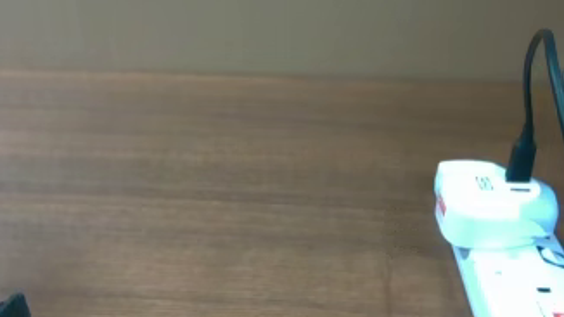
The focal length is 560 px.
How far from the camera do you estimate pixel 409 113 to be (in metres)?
0.556

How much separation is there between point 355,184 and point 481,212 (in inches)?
5.13

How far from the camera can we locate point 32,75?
61.4cm

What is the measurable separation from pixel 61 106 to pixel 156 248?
0.246 meters

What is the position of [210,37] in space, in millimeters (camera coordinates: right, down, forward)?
(-77, -132, 607)

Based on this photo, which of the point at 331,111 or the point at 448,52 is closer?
the point at 331,111

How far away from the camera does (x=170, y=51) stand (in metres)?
0.617

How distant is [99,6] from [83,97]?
102 mm

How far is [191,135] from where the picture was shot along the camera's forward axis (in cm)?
51.0

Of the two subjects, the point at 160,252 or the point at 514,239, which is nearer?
the point at 514,239

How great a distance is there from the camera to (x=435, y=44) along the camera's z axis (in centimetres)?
60.5

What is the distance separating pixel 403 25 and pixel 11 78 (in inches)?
16.73

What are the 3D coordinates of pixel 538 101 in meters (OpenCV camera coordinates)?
(0.276, -0.061, 0.588)

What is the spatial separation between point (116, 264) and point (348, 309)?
0.150m

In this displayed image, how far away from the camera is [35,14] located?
59.8 cm

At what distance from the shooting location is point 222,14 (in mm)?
593

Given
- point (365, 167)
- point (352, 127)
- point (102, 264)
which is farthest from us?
point (352, 127)

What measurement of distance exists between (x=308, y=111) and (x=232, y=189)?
0.150 metres

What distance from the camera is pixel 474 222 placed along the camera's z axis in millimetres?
337

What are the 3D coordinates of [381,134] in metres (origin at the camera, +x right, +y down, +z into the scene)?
(0.093, -0.023, 0.520)

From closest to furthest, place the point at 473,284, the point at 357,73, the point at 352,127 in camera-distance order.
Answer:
1. the point at 473,284
2. the point at 352,127
3. the point at 357,73

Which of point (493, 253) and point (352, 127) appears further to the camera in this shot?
point (352, 127)

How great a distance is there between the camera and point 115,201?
0.424 m
